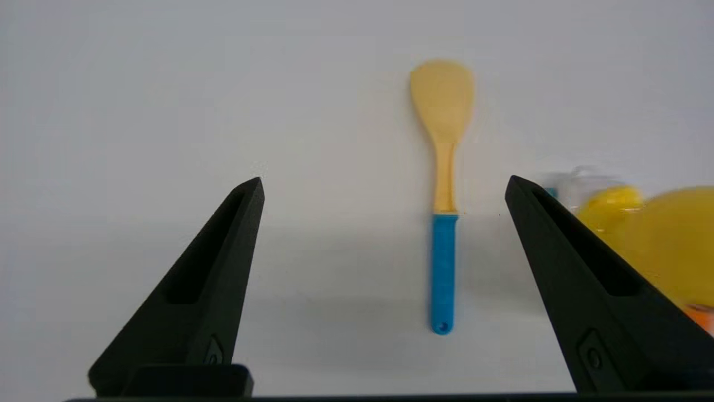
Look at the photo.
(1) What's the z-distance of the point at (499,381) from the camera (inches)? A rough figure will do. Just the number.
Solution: 9
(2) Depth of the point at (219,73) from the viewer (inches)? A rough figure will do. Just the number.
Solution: 9
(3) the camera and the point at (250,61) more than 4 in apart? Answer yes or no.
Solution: Yes
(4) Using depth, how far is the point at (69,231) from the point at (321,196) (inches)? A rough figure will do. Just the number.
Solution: 7
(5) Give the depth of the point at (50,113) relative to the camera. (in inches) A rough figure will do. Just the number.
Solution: 9
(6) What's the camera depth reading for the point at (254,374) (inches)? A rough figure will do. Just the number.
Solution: 9
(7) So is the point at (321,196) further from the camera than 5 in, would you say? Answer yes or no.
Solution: Yes
